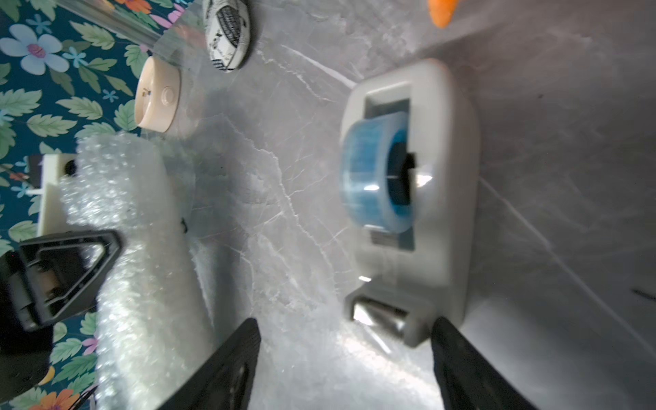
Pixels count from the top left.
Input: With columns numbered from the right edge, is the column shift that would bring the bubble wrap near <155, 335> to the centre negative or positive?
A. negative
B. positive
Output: A. negative
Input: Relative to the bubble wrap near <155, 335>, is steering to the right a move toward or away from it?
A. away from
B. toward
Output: A. away from
